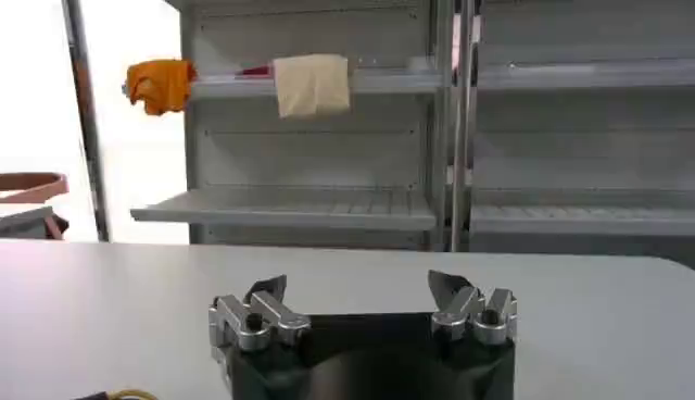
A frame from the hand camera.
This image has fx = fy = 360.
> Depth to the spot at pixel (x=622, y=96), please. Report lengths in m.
1.181 m
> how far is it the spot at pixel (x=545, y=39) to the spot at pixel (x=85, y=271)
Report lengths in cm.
140.5 cm
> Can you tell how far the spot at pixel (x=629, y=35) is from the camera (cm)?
117.2 cm
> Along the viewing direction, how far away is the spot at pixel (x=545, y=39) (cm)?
120.5 cm
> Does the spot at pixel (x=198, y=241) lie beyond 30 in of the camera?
Yes
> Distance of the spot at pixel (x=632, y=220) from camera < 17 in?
No
